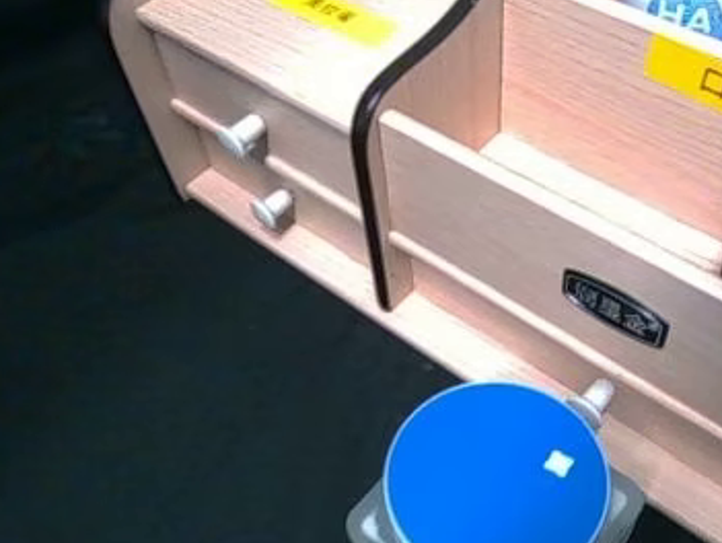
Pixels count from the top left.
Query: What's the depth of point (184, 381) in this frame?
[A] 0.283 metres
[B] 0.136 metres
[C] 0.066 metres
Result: [A] 0.283 metres
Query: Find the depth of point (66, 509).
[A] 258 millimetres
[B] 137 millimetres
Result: [A] 258 millimetres
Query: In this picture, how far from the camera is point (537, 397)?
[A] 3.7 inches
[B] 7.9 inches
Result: [B] 7.9 inches
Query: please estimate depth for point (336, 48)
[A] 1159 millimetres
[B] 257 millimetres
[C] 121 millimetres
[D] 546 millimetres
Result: [B] 257 millimetres
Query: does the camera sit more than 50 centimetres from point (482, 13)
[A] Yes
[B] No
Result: [B] No
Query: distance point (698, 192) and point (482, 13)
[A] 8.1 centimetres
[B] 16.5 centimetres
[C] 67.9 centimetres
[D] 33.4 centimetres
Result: [A] 8.1 centimetres
